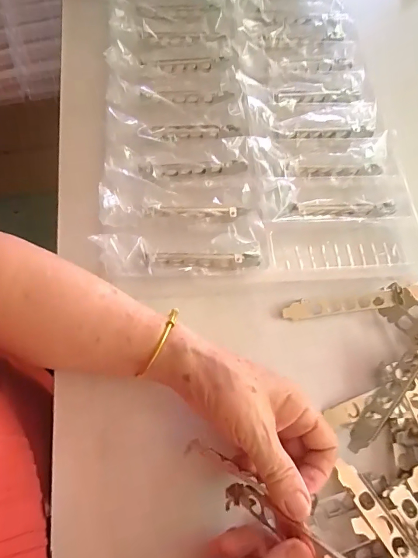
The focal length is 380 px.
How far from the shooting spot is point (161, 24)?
0.46m

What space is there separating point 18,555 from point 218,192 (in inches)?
13.40

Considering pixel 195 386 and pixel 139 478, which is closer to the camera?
pixel 195 386

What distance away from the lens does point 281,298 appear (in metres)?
0.40

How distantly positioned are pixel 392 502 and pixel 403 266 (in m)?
0.21

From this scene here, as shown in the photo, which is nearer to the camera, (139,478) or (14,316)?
(14,316)

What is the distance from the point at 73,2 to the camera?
44.0 centimetres

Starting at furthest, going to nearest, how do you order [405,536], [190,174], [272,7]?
[272,7]
[190,174]
[405,536]

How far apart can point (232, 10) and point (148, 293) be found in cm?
37.2

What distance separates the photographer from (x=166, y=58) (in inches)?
17.61

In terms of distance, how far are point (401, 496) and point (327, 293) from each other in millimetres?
177

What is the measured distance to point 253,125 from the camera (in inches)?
16.98

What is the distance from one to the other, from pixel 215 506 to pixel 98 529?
0.10 m

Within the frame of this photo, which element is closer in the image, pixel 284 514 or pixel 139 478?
pixel 284 514

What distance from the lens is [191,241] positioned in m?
0.40

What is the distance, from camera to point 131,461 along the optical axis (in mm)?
357

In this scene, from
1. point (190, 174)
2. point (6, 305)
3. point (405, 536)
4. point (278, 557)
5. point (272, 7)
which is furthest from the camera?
point (272, 7)

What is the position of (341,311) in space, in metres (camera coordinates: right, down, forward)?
(0.133, 0.028, 0.401)

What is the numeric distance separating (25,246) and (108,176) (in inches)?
4.24

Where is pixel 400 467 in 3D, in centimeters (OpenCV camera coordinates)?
(17.0, 16.5, 37.5)

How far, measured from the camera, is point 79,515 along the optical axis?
0.34m

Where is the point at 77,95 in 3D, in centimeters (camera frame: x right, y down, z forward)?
(-16.3, -22.6, 42.4)

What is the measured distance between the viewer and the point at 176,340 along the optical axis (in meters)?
0.31
